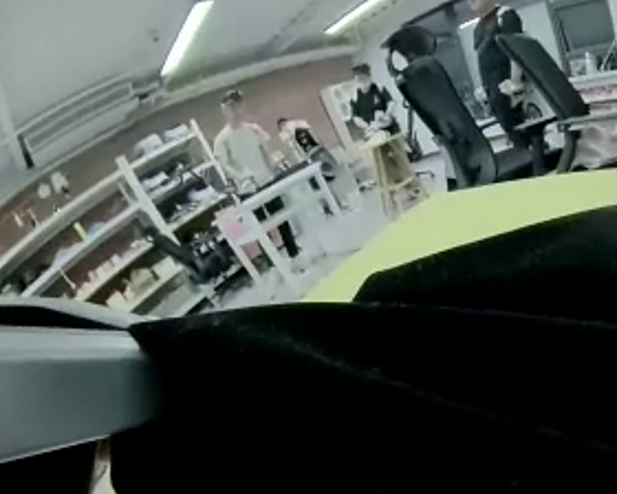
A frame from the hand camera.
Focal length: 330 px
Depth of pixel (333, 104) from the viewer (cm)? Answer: 573.8 centimeters
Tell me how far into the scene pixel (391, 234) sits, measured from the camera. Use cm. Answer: 49.4 centimeters
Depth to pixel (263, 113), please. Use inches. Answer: 205.2 inches
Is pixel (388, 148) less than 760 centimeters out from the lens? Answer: Yes
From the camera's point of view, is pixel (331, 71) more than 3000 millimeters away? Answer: Yes
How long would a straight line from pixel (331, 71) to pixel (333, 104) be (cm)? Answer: 65.9 centimeters
